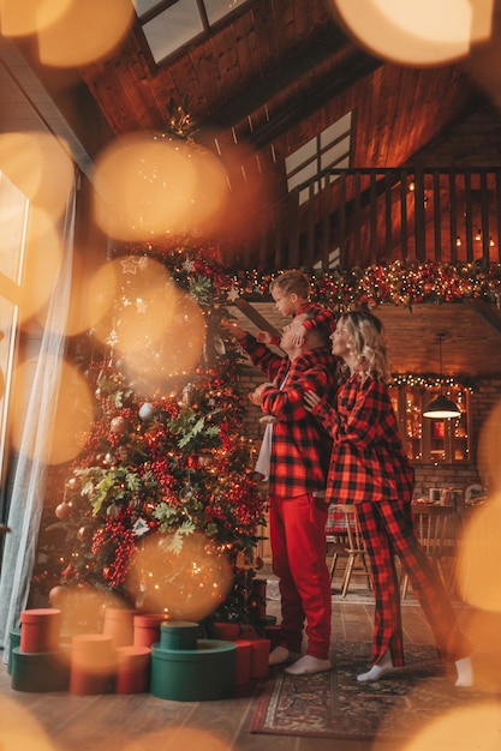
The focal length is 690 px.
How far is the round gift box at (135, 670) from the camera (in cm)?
260.7
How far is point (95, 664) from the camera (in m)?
2.613
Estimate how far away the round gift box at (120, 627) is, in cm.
291.6
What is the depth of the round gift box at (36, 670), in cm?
262.5
